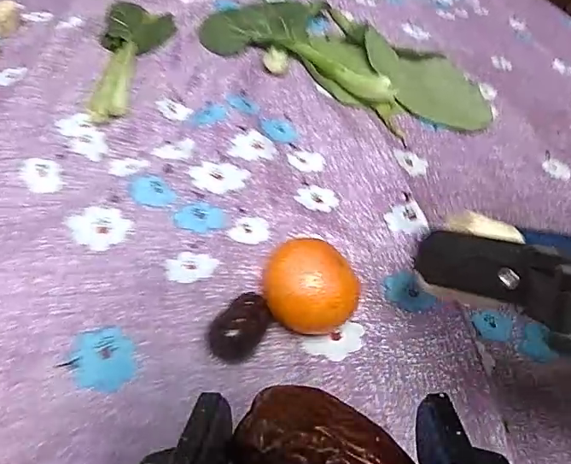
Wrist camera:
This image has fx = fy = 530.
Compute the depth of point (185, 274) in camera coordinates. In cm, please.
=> It's roughly 20.9cm from the lens.
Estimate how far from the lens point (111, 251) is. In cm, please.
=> It's roughly 21.1cm from the lens.
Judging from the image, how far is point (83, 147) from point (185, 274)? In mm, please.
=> My estimate is 99mm.
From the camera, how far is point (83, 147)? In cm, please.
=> Looks like 25.4cm.
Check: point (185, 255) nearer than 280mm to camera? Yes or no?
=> yes
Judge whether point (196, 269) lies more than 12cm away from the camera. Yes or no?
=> yes
